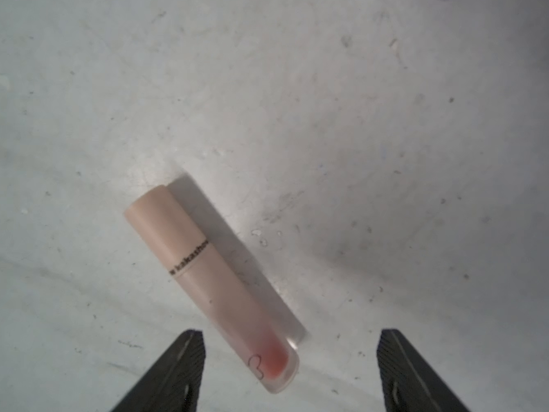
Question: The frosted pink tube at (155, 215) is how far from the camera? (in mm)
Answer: About 108 mm

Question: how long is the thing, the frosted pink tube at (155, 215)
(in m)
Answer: About 0.095 m

